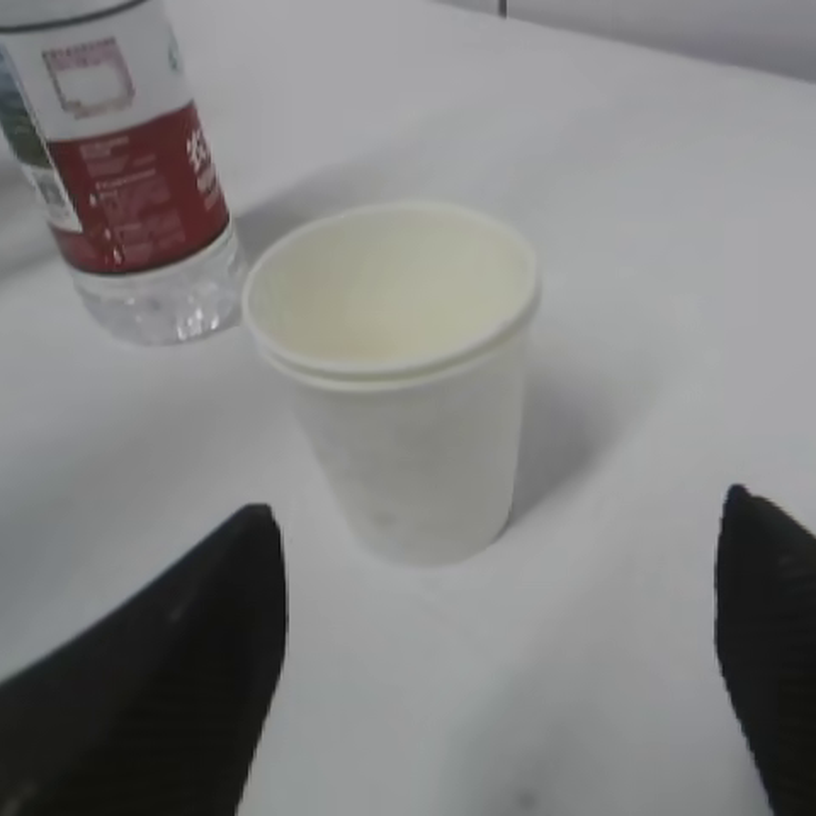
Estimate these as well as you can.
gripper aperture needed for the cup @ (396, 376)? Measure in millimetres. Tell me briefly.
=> To fit around the cup @ (396, 376), the fingers should spread 68mm.
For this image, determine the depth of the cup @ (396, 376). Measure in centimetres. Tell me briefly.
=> The cup @ (396, 376) is at a depth of 19.2cm.
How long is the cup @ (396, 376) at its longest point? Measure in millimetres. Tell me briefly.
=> The true length of the cup @ (396, 376), not its pixel size, is 97mm.
